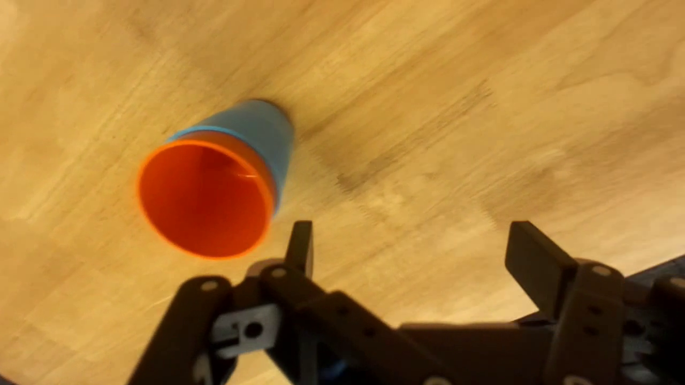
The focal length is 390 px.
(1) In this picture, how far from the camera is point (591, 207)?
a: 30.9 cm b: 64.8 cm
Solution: a: 30.9 cm
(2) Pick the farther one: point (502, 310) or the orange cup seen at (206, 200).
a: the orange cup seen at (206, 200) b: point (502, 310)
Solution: b: point (502, 310)
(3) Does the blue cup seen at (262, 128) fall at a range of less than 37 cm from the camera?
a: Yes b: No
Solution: a: Yes
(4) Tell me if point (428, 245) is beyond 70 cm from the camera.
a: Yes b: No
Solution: b: No
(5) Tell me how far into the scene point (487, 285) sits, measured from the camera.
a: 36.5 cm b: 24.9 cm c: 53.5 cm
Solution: a: 36.5 cm
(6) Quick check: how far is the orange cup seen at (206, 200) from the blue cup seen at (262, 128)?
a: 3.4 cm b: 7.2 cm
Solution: b: 7.2 cm
